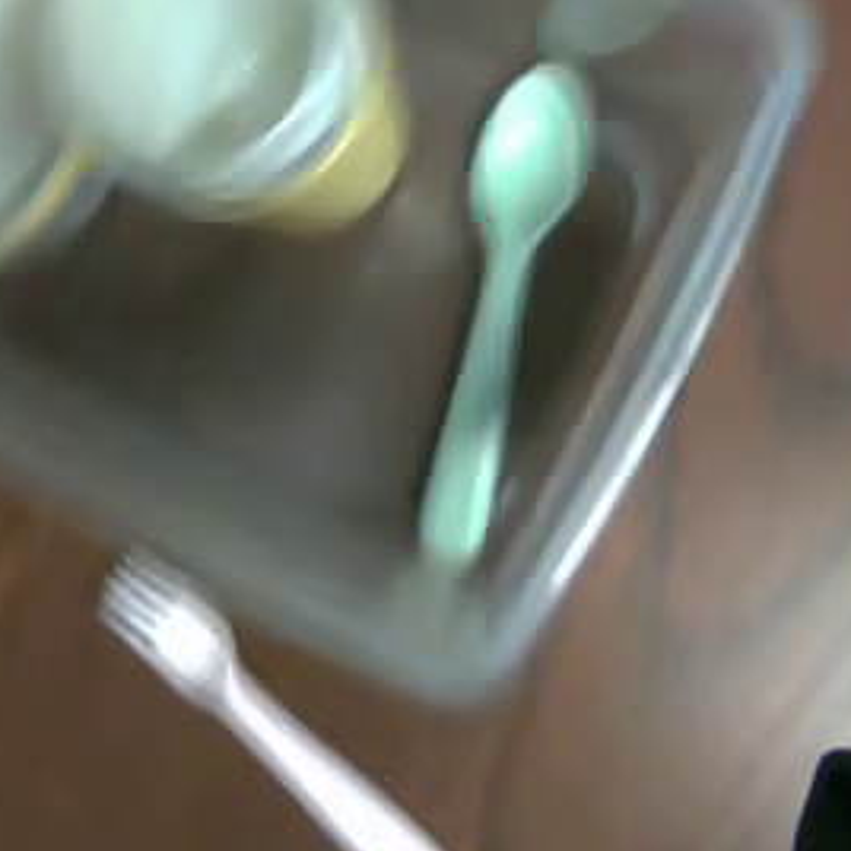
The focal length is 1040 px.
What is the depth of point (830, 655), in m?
0.318
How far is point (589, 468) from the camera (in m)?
0.334
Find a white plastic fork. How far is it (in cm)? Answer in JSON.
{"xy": [160, 614], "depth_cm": 37.4}
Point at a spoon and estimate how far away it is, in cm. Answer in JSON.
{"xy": [531, 157], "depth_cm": 32.4}
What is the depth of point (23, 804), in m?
0.392
